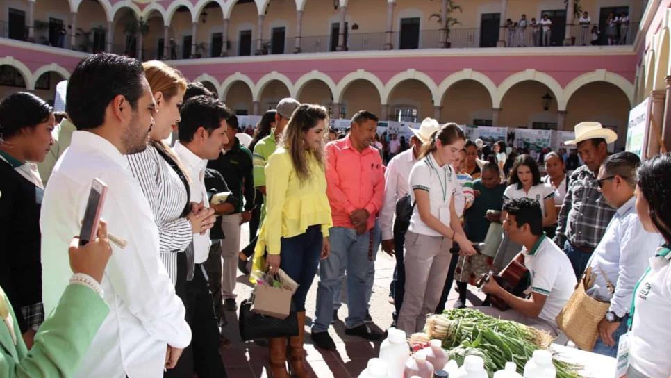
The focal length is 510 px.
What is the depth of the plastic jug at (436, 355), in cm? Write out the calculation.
Edge pixels: (436, 339), (436, 370)
Actual size ≈ 11.8 cm
Apparent size = 370 - 339 = 31 px
Distance = focal length * actual size / apparent size = 510 * 11.8 / 31 = 194.1 cm
